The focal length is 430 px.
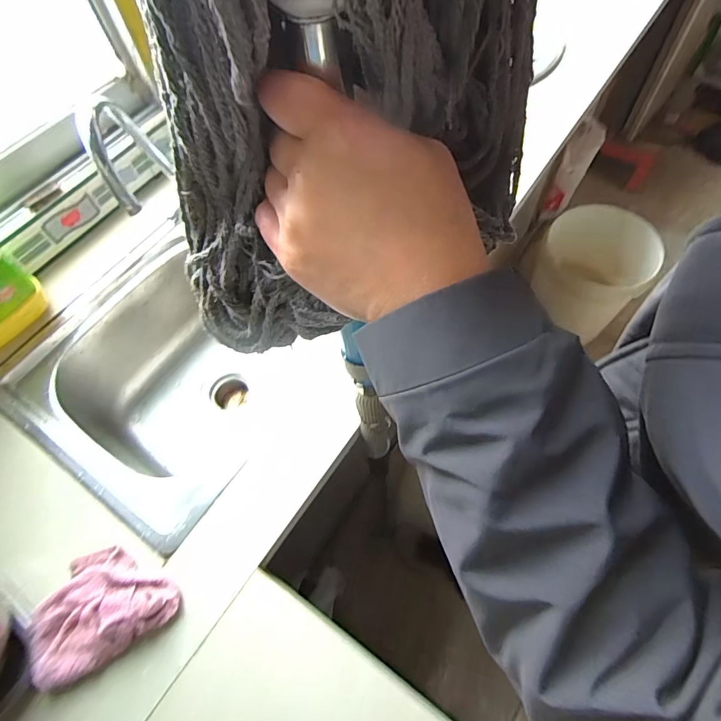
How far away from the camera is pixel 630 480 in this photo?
0.648 feet

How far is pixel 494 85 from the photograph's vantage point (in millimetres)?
208

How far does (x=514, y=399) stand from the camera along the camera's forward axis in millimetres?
171

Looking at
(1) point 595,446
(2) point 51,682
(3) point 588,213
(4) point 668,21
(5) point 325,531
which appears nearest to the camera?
(1) point 595,446

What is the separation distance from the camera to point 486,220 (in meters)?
0.243

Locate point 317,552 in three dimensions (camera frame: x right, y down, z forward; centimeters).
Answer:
(-10.6, 46.9, 104.5)

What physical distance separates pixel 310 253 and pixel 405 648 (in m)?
1.019

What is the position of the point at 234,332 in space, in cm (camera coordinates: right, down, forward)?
(-8.4, -1.9, 28.5)

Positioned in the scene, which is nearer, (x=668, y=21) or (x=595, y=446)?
(x=595, y=446)

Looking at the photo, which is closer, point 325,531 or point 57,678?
point 57,678

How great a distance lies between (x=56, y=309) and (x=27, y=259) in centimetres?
9.5

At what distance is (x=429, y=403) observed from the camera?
18.1 centimetres

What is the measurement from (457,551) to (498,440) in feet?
0.190

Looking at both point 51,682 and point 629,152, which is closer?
point 51,682

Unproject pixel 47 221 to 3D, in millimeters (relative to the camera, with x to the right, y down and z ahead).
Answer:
(-483, -214, 659)

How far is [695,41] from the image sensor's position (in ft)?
5.635

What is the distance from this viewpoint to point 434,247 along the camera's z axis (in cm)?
17.8

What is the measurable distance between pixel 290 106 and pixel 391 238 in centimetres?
7.2

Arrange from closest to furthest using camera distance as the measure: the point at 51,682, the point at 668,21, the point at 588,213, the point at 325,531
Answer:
the point at 51,682 < the point at 325,531 < the point at 588,213 < the point at 668,21

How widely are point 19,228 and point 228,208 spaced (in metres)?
0.604

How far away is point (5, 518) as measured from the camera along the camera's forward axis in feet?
1.882

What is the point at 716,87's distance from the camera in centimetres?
182.2

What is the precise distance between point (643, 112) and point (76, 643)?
2.554m
